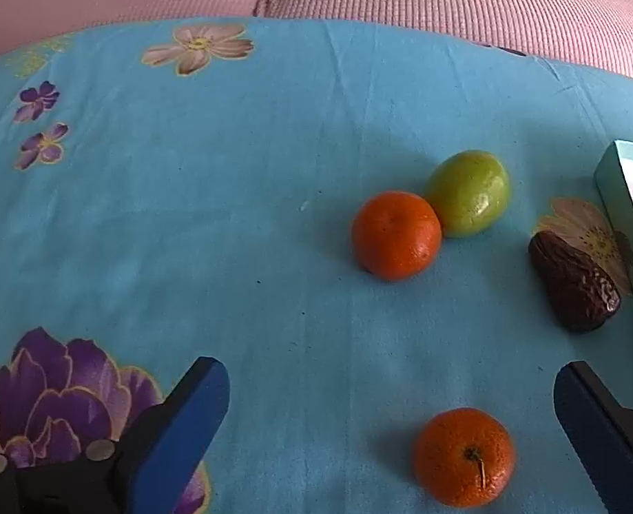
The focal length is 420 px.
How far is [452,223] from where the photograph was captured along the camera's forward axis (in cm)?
18.6

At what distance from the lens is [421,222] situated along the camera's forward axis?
0.17 meters

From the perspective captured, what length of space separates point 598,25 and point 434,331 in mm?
452

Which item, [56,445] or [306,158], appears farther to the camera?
[306,158]

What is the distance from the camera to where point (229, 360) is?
16.5 cm

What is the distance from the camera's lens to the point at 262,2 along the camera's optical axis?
1.376 feet

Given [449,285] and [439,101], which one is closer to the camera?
[449,285]

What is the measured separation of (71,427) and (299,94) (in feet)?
0.74

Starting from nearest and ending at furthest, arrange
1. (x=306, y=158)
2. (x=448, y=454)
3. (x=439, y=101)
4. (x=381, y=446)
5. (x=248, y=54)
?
(x=448, y=454) → (x=381, y=446) → (x=306, y=158) → (x=439, y=101) → (x=248, y=54)

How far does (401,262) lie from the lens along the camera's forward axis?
17.3 cm

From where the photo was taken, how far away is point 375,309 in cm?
17.9

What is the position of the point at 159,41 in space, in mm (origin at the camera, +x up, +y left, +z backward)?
(172, 136, -299)

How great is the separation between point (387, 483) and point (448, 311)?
7.9 cm

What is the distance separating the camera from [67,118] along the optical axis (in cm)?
24.8

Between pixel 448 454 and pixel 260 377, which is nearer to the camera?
pixel 448 454

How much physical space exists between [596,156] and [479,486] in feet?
0.77

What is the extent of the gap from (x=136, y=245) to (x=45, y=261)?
5.5 centimetres

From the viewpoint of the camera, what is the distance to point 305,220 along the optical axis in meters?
0.20

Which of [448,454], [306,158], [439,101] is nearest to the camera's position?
[448,454]

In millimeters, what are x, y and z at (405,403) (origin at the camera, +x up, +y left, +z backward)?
(-57, -33, -155)

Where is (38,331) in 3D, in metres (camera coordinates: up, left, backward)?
(-0.035, 0.133, -0.167)

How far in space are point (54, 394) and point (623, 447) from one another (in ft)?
0.64

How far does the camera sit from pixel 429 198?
19.1 cm
